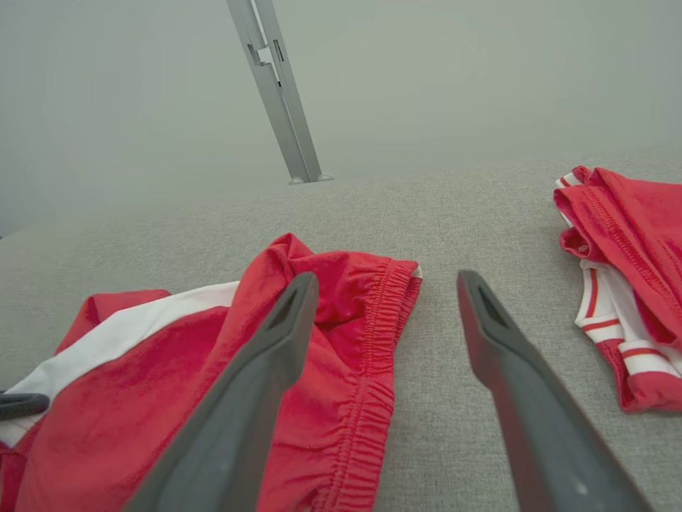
(1) 46 centimeters: is point (53, 311) farther than that from the camera?
Options: No | Yes
Solution: No
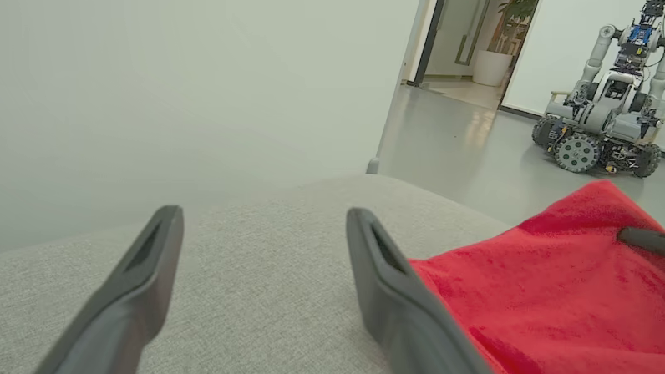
(2) 20 centimeters: is point (505, 323) farther than that from the camera?
Options: No | Yes
Solution: Yes
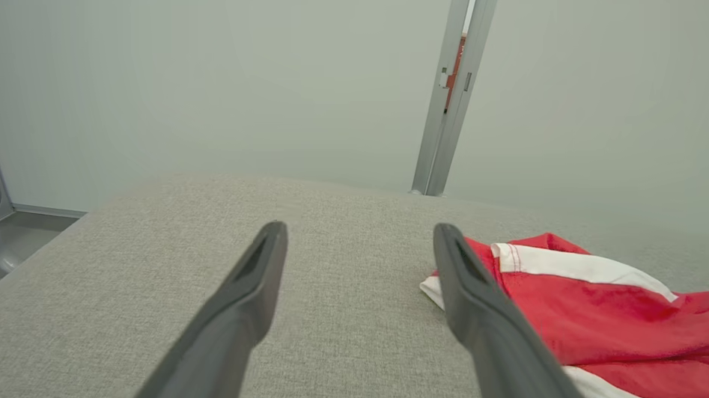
(3) 60 centimeters: is the garment located at (618, 324) farther than that from the camera?
Options: No | Yes
Solution: No
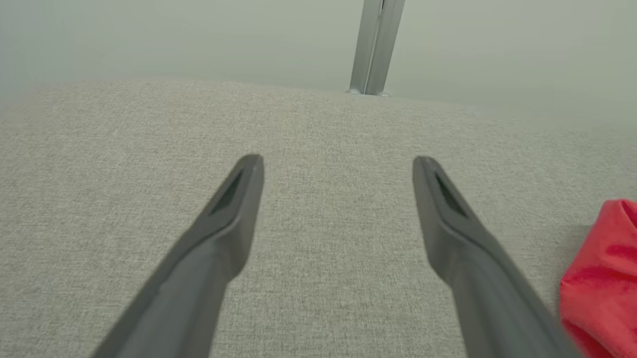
(4) 92 centimeters: is point (476, 131) farther than that from the camera?
Options: No | Yes
Solution: No
